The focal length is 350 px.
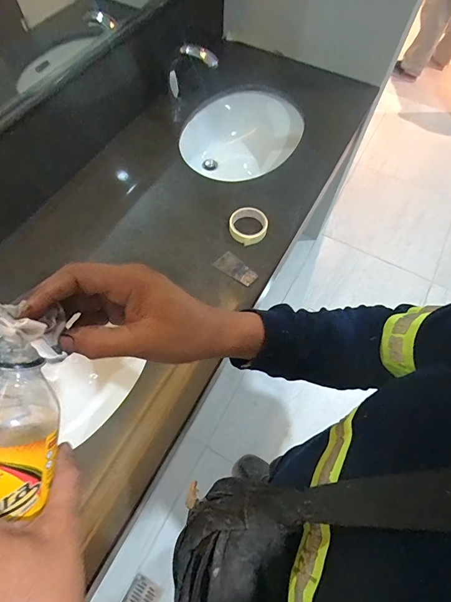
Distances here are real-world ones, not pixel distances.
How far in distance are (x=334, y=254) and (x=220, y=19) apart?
45.37 inches

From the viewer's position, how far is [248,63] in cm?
125.3

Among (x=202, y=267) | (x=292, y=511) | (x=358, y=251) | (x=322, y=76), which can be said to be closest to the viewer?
(x=292, y=511)

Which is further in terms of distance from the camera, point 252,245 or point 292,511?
point 252,245

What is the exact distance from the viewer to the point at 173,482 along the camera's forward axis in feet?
4.394

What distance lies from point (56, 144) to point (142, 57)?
0.338m

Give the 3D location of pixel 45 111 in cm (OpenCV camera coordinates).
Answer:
(-42.0, -44.2, 80.9)

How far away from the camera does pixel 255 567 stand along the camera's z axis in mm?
290

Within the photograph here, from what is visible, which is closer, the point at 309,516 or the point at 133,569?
the point at 309,516

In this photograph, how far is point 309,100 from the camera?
4.353 ft

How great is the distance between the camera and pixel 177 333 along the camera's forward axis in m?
0.263

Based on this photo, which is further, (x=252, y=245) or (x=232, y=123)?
(x=232, y=123)

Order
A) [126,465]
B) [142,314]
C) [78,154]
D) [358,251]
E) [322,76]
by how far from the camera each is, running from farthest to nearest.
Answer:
1. [358,251]
2. [322,76]
3. [78,154]
4. [126,465]
5. [142,314]

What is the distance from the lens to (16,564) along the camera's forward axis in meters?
0.196

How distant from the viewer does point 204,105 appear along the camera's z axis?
3.568 ft

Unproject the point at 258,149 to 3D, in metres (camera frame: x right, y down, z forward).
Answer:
(0.116, -0.527, 1.202)

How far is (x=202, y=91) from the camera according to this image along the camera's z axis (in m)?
1.052

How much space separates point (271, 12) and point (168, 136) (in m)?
0.583

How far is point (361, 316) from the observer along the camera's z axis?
0.399m

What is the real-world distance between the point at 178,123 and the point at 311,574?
114.7 centimetres

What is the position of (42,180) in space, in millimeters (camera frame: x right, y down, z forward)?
(-440, -290, 832)

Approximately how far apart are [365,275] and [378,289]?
0.334 feet

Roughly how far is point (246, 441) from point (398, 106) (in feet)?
7.698
